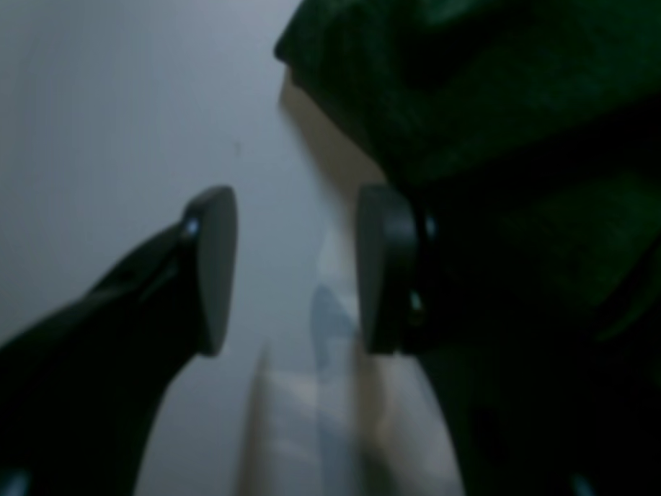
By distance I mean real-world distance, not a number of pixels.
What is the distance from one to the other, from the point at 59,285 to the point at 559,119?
0.676 feet

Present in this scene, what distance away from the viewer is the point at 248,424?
15.8cm

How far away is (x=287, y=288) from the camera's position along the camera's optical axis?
0.151 metres

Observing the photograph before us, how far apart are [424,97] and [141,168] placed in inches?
4.49

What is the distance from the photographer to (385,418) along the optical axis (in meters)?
0.146

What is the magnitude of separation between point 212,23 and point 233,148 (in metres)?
0.048

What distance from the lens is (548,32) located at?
119 mm

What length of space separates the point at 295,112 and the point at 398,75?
0.040 m

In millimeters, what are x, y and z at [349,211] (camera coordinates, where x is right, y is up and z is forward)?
(7, 13, 144)

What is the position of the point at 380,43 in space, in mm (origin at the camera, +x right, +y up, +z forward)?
(15, 64, 123)

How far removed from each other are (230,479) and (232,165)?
5.15 inches

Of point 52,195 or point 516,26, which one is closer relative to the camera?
point 516,26

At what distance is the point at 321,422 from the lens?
0.152 metres

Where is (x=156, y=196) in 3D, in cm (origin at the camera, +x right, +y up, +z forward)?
(-7.2, 2.1, 15.8)

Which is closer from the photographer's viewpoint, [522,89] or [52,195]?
[522,89]

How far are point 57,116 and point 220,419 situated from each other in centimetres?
14.9

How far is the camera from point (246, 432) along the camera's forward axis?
158 millimetres

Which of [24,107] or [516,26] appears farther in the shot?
[24,107]

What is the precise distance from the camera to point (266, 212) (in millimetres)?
150

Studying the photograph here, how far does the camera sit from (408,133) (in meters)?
0.128

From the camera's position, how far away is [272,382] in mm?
154
